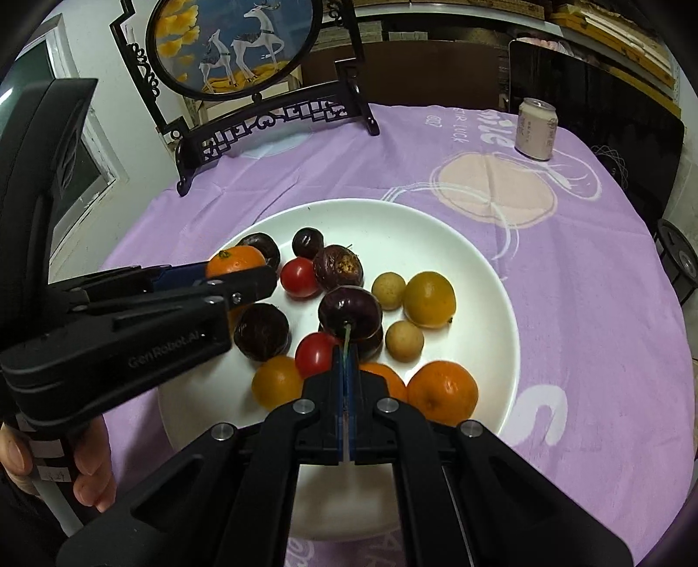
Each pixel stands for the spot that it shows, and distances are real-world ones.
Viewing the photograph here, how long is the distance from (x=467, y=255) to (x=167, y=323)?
7.33 inches

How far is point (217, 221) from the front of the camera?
32.5 cm

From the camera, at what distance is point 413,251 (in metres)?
0.214

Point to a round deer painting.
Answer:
(234, 47)

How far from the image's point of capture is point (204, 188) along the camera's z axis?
0.411 m

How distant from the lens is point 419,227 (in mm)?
212

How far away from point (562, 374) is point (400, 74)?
3.655ft

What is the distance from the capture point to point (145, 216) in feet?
1.356

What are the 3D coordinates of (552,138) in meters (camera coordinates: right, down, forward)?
(0.310, -0.219, 0.267)

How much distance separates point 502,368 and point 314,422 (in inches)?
4.60

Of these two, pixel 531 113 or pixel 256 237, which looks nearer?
pixel 256 237

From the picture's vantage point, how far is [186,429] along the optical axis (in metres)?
0.141

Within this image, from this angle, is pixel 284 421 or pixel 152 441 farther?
pixel 152 441

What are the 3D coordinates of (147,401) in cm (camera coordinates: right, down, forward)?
(-18.4, 10.8, 18.0)

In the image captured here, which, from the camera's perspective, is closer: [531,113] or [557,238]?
[557,238]

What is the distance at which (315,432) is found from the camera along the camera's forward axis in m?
0.072

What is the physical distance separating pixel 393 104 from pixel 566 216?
3.156 ft

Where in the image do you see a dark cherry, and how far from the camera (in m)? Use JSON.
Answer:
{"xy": [350, 311], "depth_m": 0.124}

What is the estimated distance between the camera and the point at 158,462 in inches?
5.69
